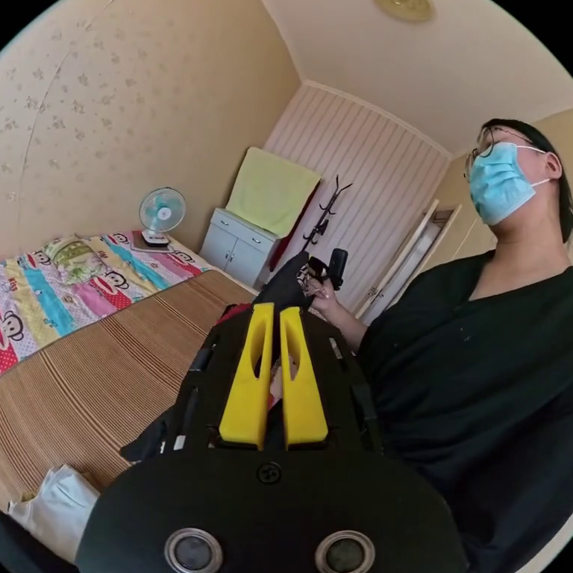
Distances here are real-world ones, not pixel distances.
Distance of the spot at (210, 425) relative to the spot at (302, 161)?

296cm

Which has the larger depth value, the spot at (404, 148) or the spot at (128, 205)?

The spot at (404, 148)

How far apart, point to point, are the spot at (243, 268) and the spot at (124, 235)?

137cm

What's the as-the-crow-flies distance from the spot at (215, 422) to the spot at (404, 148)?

319cm

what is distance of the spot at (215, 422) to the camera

6cm

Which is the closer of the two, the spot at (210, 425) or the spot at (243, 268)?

The spot at (210, 425)

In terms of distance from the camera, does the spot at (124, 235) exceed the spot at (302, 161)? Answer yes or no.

No

